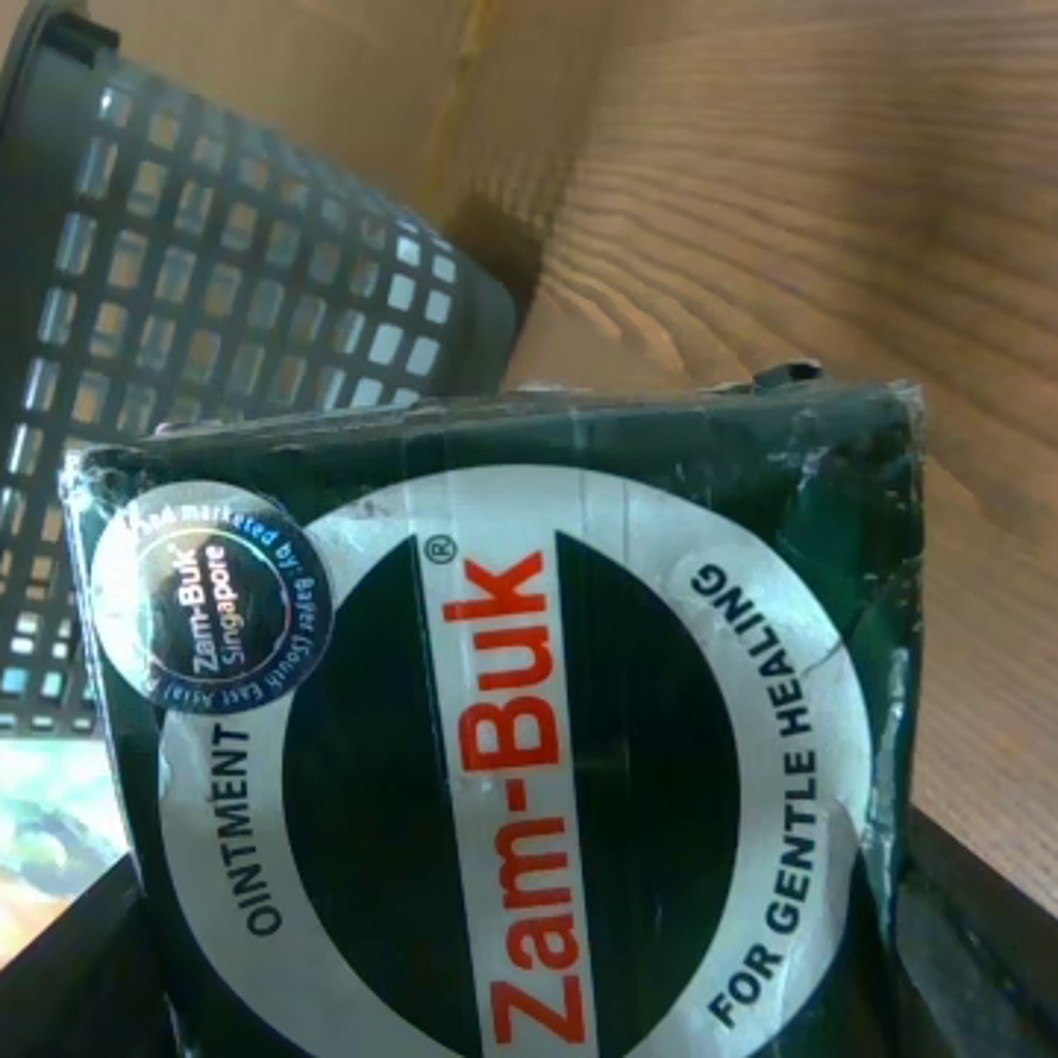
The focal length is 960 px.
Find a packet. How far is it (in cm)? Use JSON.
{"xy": [506, 636], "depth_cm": 7.0}
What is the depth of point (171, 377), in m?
0.481
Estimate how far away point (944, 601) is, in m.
0.248
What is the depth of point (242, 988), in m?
0.075
